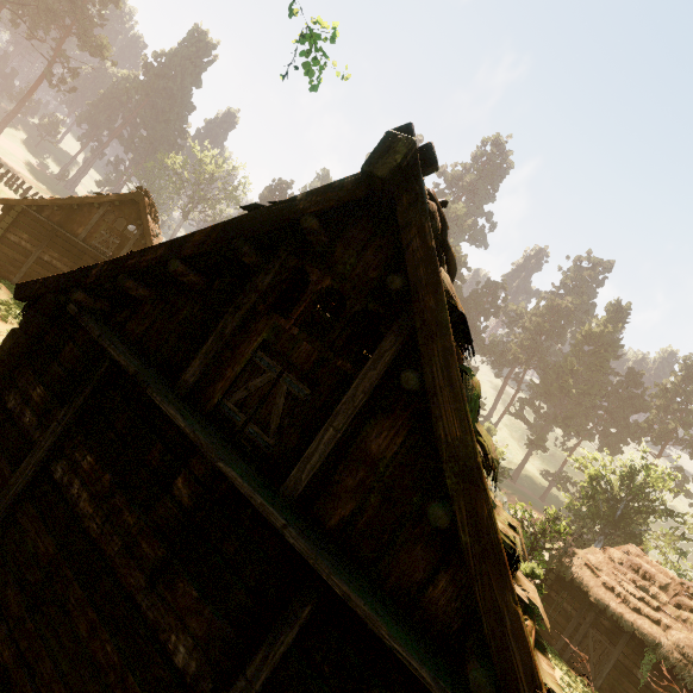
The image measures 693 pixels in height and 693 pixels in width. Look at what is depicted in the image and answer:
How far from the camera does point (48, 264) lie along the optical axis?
19716mm

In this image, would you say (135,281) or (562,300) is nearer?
(135,281)

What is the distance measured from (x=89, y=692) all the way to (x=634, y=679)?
73.6 feet

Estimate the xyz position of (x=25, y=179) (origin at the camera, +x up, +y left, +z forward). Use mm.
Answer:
(22970, 44009, 50081)

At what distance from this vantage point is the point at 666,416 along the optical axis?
2281 inches

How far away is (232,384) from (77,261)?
68.0 feet

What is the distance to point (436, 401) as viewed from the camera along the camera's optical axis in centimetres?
362

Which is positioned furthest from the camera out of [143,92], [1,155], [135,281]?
[143,92]

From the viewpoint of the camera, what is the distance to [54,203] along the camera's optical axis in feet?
62.4

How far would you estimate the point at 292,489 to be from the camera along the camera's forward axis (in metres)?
4.25

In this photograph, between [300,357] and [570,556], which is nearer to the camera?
[300,357]

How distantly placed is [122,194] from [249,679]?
2303 centimetres

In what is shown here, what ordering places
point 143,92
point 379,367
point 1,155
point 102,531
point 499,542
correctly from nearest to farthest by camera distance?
point 499,542 < point 379,367 < point 102,531 < point 1,155 < point 143,92

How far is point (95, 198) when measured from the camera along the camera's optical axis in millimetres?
19671

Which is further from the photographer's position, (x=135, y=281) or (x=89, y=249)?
(x=89, y=249)

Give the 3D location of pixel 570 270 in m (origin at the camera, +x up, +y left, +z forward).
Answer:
(14.20, -41.76, 71.91)

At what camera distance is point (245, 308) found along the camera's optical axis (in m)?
5.10

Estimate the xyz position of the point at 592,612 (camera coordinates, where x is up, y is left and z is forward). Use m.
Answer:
(-12.77, -11.81, 19.20)

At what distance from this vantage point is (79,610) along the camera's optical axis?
442 centimetres

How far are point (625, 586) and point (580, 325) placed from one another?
191 ft

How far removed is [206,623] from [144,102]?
95.3 meters

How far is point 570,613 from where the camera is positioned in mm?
19837

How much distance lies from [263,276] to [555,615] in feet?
78.2
